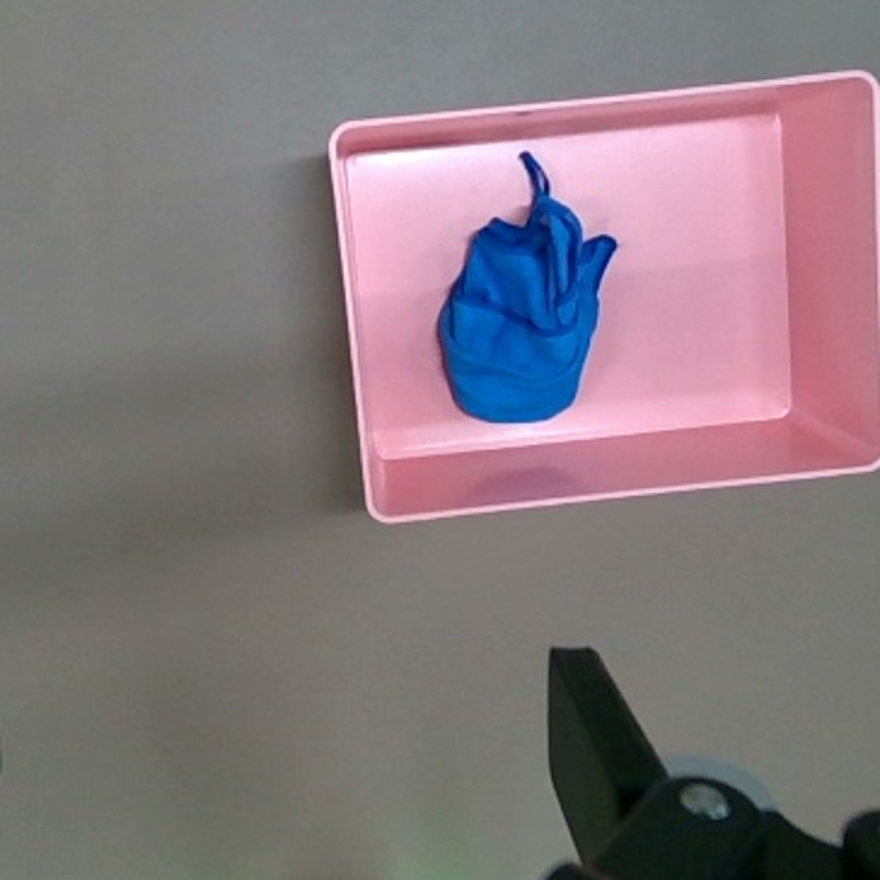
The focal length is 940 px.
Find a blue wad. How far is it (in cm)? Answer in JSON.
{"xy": [523, 315], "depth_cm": 62.4}
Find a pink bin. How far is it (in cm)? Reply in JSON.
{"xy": [620, 482], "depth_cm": 59.0}
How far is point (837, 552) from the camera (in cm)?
67.4
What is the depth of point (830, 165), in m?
0.582
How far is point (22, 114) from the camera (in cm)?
62.7
